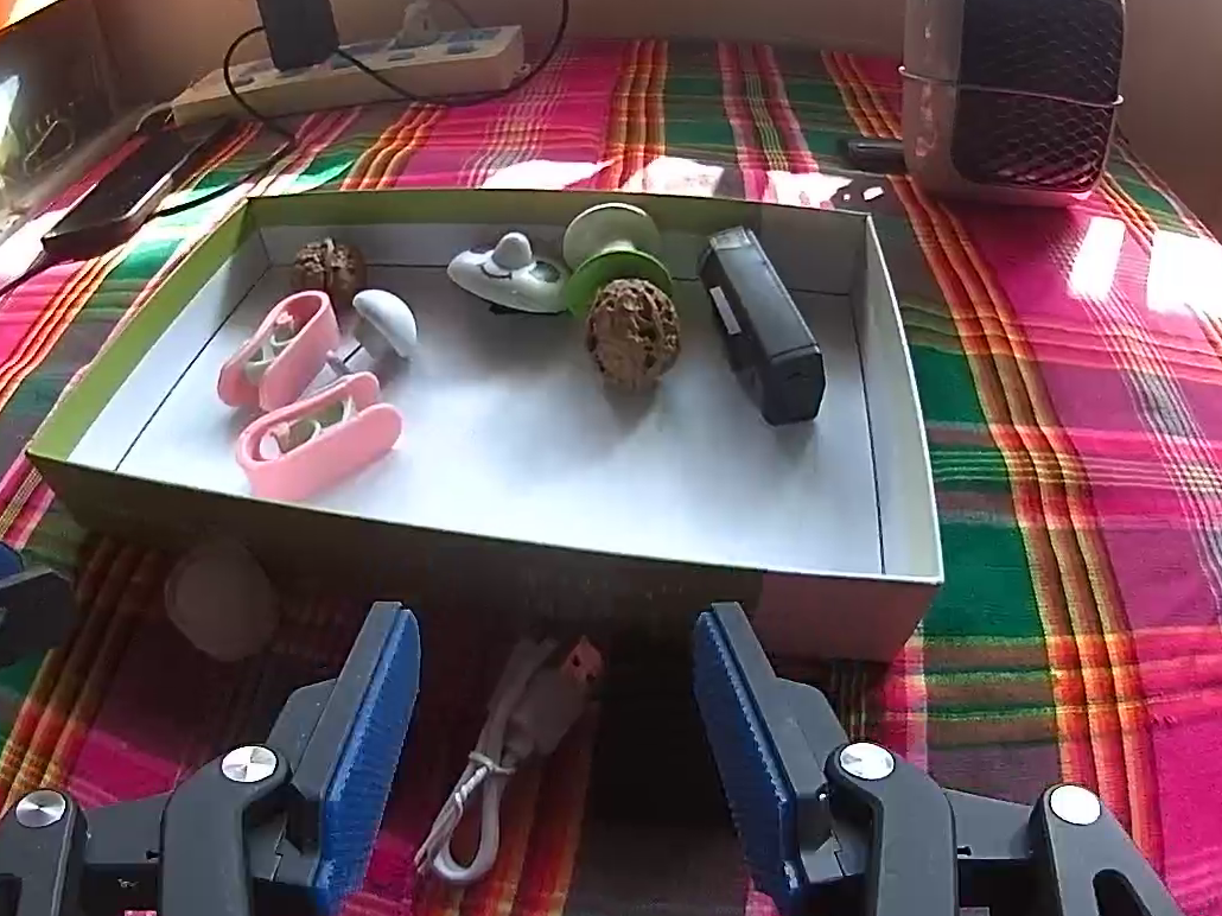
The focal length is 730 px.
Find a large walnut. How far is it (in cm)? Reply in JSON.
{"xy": [629, 320], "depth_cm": 20.4}
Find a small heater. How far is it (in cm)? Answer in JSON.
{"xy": [1012, 25], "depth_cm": 22.5}
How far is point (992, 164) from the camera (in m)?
0.269
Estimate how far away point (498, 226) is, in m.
0.259
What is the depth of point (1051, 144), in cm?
25.7
